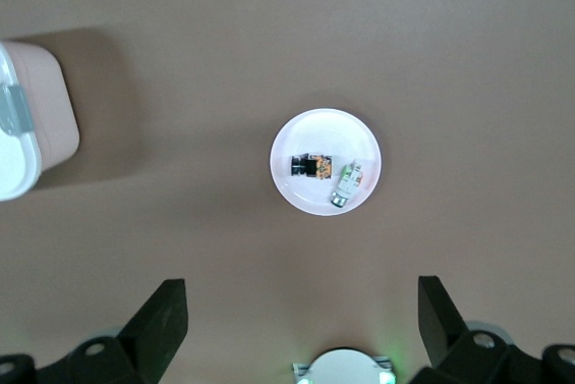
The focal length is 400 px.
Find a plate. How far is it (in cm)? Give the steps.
Position in the image: (333, 133)
Endpoints: (270, 162), (381, 162)
Apparent size = 381 − 270 = 111 px
True size ≈ 18.6 cm
Depth = focal length × true size ÷ apparent size = 400 × 18.6 ÷ 111 = 67.0 cm
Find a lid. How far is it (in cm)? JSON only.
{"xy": [18, 147], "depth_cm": 52.3}
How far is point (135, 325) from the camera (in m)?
0.116
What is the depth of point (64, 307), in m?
0.753
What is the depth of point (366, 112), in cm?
65.4
